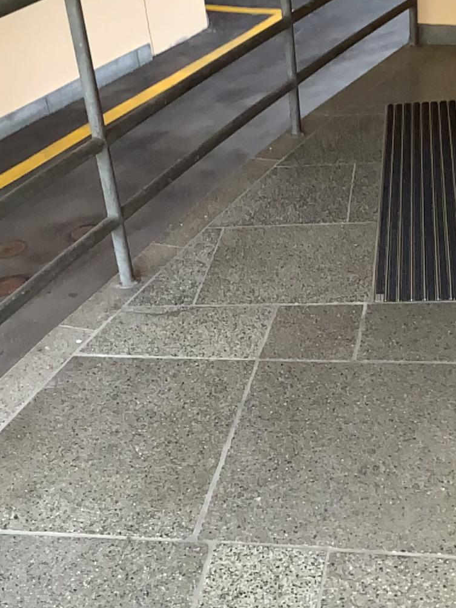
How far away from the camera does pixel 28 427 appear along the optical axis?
2483mm

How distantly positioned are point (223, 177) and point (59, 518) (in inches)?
73.0

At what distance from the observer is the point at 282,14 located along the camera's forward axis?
3770mm

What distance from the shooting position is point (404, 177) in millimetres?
3493

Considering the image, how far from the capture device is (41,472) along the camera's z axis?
2292 mm

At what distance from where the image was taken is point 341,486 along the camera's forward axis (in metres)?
2.09

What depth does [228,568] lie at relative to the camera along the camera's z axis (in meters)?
1.92

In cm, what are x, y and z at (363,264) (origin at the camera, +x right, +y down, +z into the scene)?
(42, -12, 297)

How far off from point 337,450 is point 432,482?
24 centimetres

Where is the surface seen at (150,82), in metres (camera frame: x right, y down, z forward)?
(-0.25, -0.71, 3.08)

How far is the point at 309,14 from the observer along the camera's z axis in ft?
13.3

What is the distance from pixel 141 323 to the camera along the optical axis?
2.84 metres

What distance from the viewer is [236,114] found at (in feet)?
11.9

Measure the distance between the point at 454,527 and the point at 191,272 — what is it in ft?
4.54

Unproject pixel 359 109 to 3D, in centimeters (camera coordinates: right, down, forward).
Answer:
(58, -86, 423)
